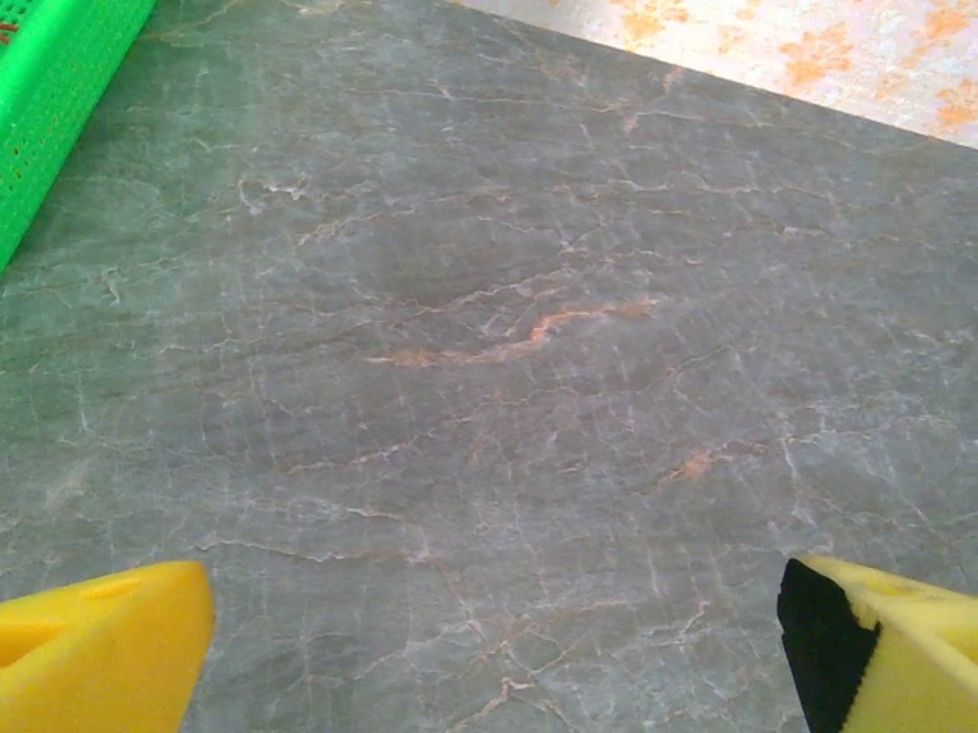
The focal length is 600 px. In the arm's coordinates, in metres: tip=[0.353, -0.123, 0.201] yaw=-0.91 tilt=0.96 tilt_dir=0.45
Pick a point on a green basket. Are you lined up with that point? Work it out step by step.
Green basket: pixel (52, 60)
Spot straight below the gripper: (375, 647)
Error right in the image ≈ -0.153 m
Error up in the image ≈ 0.212 m
Image right, in the arm's axes = (cos(yaw), sin(yaw)) = (cos(-0.91), sin(-0.91)) = (0.614, -0.790)
Image up, in the arm's axes = (-sin(yaw), cos(yaw)) = (0.790, 0.614)
Move = error right · image right + error up · image up = -0.153 · (0.614, -0.790) + 0.212 · (0.790, 0.614) = (0.074, 0.251) m
Goal = tip + move = (0.353, -0.123) + (0.074, 0.251) = (0.427, 0.128) m
Distance to move = √(0.074² + 0.251²) = 0.262 m
Lined up (within 0.02 m)? 0.262 ≥ 0.02, so no
